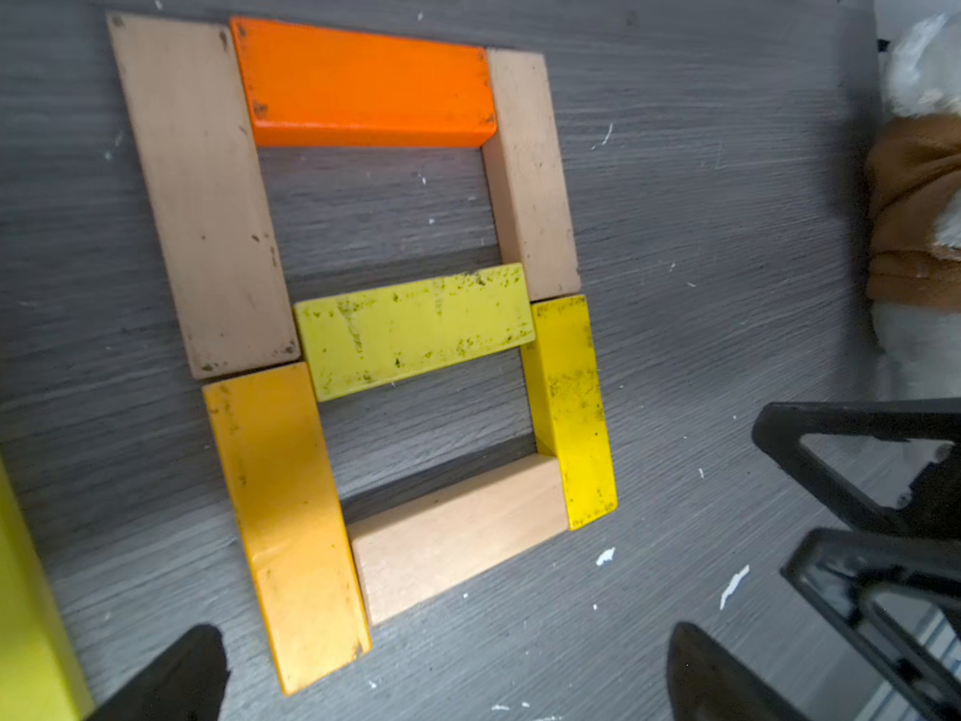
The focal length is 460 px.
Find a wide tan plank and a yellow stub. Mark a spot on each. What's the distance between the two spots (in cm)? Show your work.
Wide tan plank: pixel (183, 87), depth ≈ 12.2 cm
Yellow stub: pixel (388, 334), depth ≈ 15.2 cm
Offset across the image ≈ 7.8 cm
Depth offset = 15.2 − 12.2 = 3.0 cm
Distance = √(offset across the image² + depth offset²) = √(7.8² + 3.0²) = 8.4 cm
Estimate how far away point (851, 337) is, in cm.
34.5
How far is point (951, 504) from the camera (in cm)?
14.5
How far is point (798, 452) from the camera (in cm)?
16.6
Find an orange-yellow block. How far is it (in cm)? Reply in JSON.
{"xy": [342, 89], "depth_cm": 14.4}
